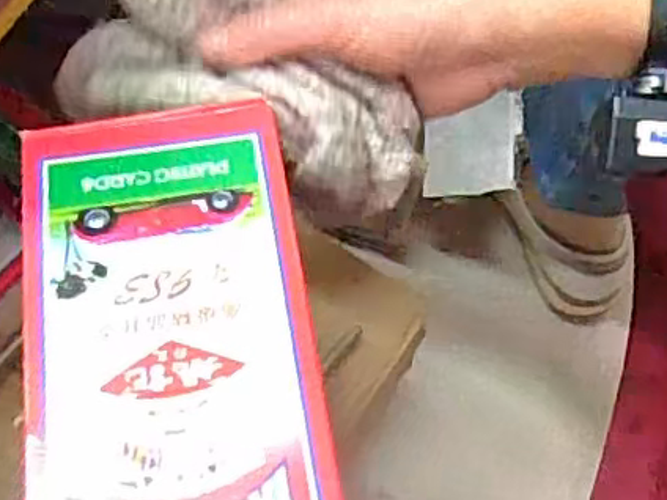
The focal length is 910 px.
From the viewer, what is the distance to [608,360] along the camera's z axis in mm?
782

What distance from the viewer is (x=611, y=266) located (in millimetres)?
722

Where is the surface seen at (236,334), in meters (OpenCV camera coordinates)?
(-0.031, 0.027, 0.297)

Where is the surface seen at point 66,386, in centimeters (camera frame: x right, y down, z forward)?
(-8.3, 4.2, 29.0)

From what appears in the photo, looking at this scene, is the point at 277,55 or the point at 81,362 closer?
the point at 81,362

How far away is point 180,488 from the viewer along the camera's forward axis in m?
0.275

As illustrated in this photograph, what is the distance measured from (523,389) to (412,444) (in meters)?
0.105

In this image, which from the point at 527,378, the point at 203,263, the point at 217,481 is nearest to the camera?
the point at 217,481

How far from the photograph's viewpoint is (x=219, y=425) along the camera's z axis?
0.284 metres

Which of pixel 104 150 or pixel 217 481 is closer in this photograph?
pixel 217 481

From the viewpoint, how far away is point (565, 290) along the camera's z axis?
0.758 meters

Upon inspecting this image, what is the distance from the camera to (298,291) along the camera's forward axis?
1.017 feet

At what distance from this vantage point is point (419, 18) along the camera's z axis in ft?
1.123

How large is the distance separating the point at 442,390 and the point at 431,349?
3.6cm

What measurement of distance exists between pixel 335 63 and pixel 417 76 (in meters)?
0.033

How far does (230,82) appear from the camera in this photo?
0.349 metres

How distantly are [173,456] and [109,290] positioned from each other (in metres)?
0.061

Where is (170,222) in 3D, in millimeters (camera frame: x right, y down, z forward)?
(-57, -10, 318)

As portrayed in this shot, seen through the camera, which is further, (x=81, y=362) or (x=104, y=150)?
(x=104, y=150)

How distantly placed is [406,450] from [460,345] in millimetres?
101

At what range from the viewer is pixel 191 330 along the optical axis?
0.298 m

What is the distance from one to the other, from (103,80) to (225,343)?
4.93 inches

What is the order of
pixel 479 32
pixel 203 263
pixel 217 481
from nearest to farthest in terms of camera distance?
pixel 217 481 → pixel 203 263 → pixel 479 32
